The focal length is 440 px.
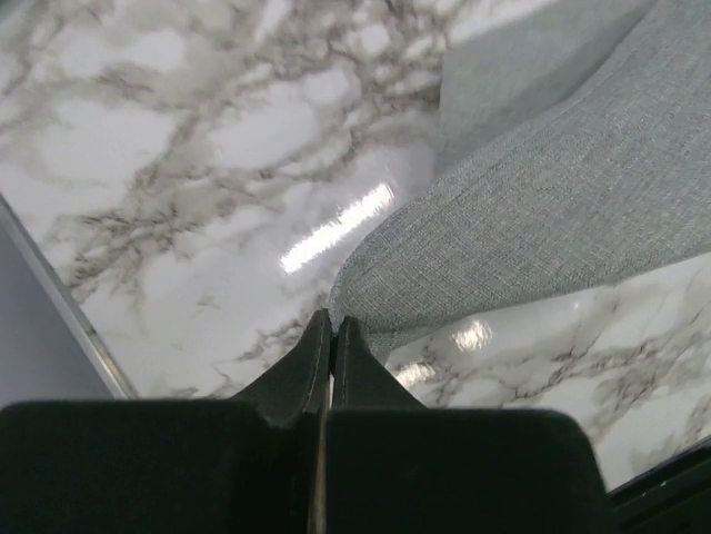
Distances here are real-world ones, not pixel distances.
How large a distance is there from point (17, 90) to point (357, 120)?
256 mm

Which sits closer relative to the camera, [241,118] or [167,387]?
[241,118]

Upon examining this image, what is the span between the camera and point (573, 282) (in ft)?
0.685

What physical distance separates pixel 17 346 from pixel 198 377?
5.35 inches

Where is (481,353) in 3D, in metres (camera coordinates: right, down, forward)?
(0.087, 0.057, 0.308)

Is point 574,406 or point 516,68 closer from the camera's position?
point 516,68

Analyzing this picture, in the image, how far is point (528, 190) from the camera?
0.201m

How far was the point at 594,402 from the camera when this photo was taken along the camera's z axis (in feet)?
0.999

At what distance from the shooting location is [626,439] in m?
0.305

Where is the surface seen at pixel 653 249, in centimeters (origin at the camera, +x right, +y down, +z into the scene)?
(14.4, -1.1, 21.0)

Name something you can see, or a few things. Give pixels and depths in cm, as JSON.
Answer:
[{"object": "cloth", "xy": [534, 211], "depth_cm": 20.0}]

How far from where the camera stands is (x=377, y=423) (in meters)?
0.032

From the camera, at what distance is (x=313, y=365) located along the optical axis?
9.7 centimetres

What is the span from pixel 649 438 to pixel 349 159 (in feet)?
0.946

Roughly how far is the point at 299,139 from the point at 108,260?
0.170 meters

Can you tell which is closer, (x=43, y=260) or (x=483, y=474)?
(x=483, y=474)

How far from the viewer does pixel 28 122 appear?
32.2 cm

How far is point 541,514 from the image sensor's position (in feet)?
0.094
